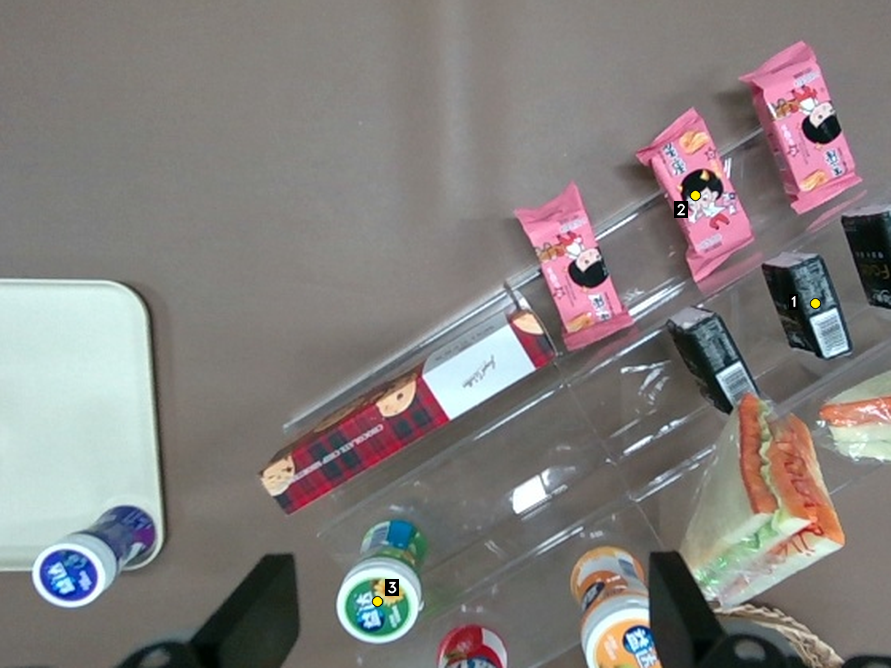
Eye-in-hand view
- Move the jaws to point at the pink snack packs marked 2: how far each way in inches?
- Right: 5.8 in / up: 5.1 in.
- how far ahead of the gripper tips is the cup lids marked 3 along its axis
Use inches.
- 9.3 in.
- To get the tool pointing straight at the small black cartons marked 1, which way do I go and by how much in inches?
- Right: 8.3 in / up: 2.0 in.
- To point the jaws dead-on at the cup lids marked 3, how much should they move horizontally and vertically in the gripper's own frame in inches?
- Left: 3.3 in / down: 5.8 in.
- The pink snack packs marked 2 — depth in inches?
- 18.8 in.
